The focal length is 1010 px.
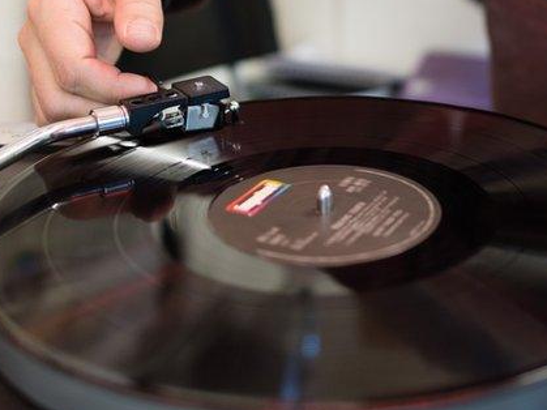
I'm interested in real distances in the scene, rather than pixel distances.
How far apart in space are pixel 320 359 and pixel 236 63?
1.64 m

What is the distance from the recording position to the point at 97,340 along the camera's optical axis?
1.79 feet

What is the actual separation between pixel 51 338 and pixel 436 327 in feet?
0.69

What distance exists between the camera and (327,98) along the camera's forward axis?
3.02 ft

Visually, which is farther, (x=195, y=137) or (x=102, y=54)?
(x=102, y=54)

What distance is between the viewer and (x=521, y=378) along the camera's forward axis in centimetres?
51

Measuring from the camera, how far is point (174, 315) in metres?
0.56

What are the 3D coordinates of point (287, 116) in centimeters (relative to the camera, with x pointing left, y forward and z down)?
(-1, 89, -8)

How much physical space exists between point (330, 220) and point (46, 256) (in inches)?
7.8

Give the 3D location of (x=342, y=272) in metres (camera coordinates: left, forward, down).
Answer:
(-0.04, 0.62, 0.04)

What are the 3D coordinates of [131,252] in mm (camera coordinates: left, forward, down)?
(91, 648, 31)

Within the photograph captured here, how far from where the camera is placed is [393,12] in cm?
225

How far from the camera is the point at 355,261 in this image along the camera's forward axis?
0.64 metres

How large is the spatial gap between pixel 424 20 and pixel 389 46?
0.10m

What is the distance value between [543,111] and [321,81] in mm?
811

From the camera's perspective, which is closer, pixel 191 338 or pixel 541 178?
pixel 191 338

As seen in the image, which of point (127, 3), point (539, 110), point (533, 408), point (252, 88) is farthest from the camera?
point (252, 88)

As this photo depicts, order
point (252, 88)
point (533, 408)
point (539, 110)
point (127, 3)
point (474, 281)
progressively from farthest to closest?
point (252, 88), point (539, 110), point (127, 3), point (474, 281), point (533, 408)

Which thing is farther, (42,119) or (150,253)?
(42,119)

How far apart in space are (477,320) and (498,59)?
88 centimetres

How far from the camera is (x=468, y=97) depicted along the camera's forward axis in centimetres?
189

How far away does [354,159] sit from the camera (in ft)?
2.67

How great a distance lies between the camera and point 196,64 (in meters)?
1.99
